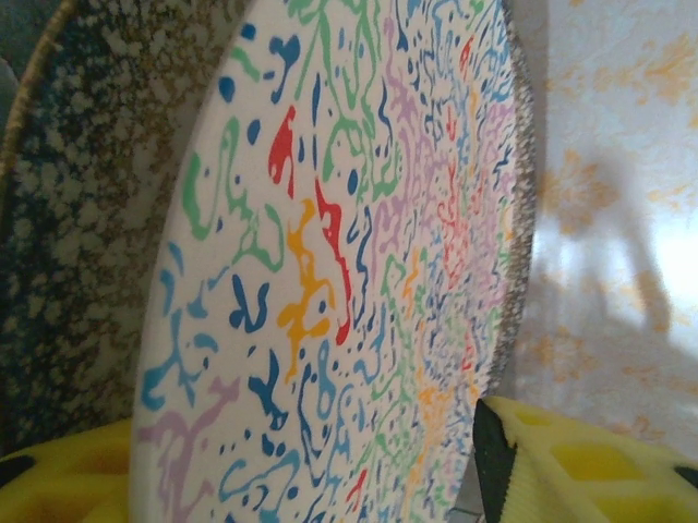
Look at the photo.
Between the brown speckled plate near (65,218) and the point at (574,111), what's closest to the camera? The brown speckled plate near (65,218).
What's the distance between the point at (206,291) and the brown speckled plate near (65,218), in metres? It's about 0.034 metres.
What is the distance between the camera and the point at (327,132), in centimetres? About 8.9 centimetres.
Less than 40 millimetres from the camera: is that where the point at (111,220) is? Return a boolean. False
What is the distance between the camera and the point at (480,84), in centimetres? It's roughly 17.5 centimetres from the lens.
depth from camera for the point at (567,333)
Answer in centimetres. Maybe 34.0 centimetres.
